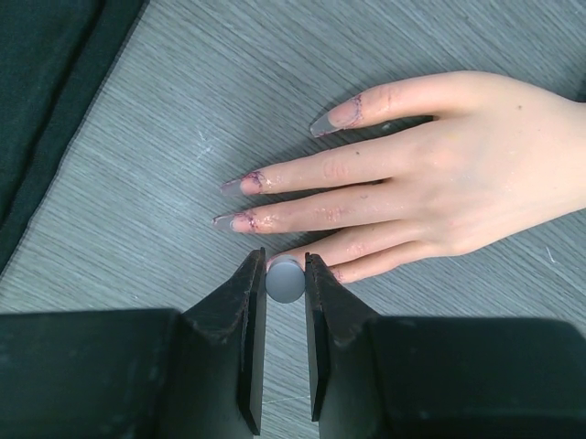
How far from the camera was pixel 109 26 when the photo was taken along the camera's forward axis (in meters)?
0.150

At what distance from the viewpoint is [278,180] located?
0.546ft

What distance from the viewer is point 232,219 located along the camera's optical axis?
0.180m

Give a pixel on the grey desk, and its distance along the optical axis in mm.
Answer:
(137, 165), 172 mm

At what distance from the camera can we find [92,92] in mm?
159

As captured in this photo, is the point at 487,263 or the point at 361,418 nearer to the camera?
the point at 361,418

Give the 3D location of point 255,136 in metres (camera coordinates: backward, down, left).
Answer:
(-0.175, -0.040, 0.019)

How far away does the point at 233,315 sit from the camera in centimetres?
8.4

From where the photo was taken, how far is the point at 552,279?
21.8 cm

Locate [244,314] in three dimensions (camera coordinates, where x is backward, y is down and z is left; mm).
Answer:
(-86, 23, 12)

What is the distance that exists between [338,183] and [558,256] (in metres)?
0.154

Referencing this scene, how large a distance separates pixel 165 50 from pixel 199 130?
0.123ft

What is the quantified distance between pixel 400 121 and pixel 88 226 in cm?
16.5

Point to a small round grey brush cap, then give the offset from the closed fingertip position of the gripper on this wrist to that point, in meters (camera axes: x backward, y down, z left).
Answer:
(286,281), offset (0.014, 0.005, 0.000)

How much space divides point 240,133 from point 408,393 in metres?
0.159

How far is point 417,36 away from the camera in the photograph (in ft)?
0.563

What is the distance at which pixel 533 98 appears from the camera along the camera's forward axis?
153mm

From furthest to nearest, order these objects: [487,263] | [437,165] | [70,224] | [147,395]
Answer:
1. [487,263]
2. [70,224]
3. [437,165]
4. [147,395]

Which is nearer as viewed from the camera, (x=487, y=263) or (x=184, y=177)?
(x=184, y=177)
